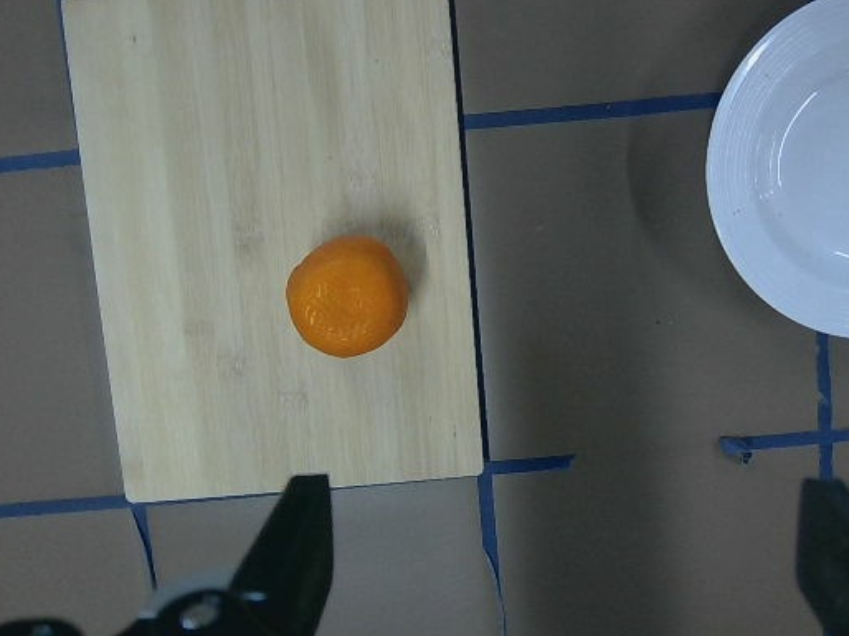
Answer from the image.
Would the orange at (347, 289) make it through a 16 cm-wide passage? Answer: yes
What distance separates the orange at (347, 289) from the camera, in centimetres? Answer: 43.9 cm
